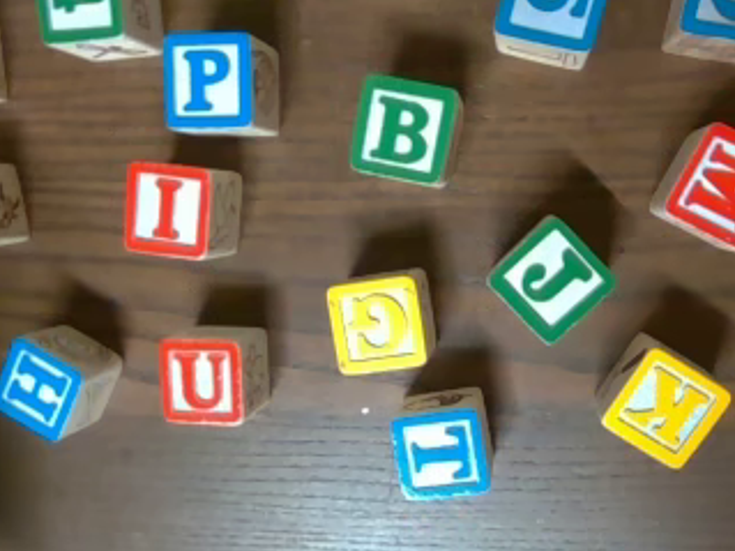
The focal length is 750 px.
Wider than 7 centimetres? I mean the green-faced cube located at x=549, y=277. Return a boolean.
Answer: false
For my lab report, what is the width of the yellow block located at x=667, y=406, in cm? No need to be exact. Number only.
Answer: 3
